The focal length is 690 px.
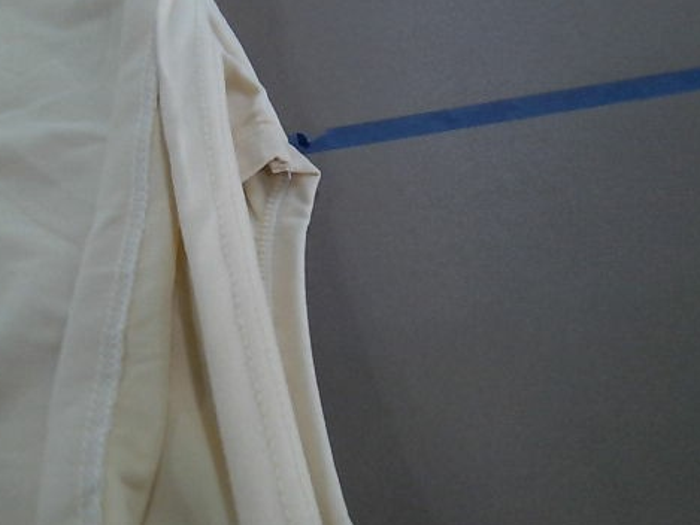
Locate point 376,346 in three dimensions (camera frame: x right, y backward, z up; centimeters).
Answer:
(0.9, -22.6, -2.8)

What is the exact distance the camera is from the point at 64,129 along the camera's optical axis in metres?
0.26

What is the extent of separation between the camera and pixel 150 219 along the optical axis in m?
0.23

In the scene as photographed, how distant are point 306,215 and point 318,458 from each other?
86 millimetres

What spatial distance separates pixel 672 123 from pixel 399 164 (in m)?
0.10

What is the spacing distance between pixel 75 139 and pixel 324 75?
100 mm

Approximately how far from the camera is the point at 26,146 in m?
0.26

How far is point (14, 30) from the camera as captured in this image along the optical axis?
288mm

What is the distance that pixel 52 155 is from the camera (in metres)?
0.26

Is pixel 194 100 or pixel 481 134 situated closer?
pixel 194 100

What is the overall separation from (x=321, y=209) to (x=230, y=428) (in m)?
0.10

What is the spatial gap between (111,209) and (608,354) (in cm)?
17.1

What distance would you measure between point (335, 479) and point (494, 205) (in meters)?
0.11

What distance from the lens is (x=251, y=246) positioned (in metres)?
0.21

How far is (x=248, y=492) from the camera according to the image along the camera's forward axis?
0.17 m

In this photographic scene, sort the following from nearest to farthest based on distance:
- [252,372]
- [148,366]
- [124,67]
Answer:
[252,372], [148,366], [124,67]

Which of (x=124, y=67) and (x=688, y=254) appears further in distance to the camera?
(x=124, y=67)

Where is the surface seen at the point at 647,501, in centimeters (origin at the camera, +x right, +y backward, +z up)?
(8.6, -20.1, -6.9)

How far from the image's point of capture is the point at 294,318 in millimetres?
223

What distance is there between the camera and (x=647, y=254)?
0.24 metres

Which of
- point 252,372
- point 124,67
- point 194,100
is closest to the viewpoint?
point 252,372

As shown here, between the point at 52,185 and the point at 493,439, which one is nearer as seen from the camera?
the point at 493,439

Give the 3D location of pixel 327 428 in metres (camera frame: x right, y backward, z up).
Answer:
(-0.007, -0.214, -0.052)
